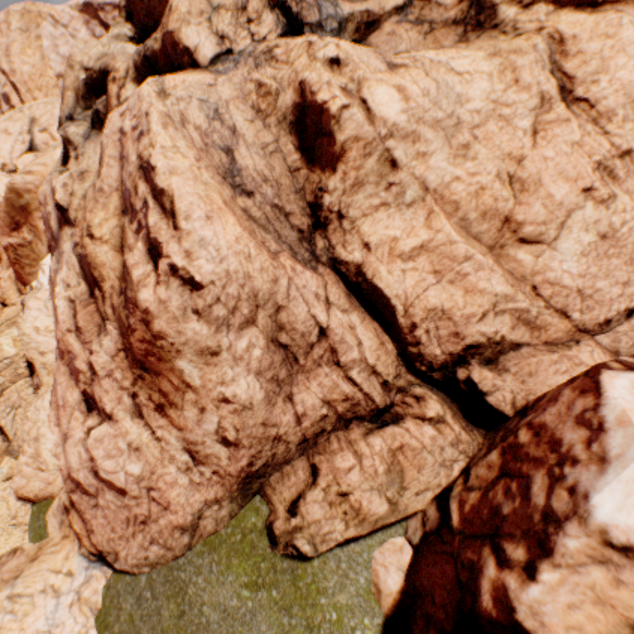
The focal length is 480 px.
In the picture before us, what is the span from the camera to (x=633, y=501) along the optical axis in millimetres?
4071

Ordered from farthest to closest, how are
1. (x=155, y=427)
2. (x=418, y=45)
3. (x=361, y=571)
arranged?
(x=418, y=45) → (x=155, y=427) → (x=361, y=571)

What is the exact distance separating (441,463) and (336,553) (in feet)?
6.30

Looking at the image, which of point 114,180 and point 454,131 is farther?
point 114,180

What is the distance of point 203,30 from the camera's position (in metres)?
7.60

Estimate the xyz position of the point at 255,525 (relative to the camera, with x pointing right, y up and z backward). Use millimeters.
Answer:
(-939, -3154, -7028)

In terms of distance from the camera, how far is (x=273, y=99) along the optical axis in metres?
7.03

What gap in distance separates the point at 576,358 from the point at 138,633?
7774 millimetres

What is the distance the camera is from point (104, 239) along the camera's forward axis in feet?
23.5

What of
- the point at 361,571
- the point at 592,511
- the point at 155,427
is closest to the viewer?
the point at 592,511

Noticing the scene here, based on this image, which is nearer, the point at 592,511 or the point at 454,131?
the point at 592,511

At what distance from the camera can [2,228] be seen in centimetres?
1265

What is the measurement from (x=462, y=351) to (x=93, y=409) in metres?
5.87

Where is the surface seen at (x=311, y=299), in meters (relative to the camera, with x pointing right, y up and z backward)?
(-0.10, 0.23, -6.55)

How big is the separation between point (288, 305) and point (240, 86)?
3.36 metres

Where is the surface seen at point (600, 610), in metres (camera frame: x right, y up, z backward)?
(2.31, -2.42, -3.97)

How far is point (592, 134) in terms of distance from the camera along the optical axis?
647 cm

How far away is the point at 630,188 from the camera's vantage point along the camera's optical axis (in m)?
6.44

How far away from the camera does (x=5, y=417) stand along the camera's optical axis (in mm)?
11078

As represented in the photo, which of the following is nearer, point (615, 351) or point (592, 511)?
point (592, 511)

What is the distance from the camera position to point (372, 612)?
6103 millimetres

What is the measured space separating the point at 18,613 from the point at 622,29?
1281 cm

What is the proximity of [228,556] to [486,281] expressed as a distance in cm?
544
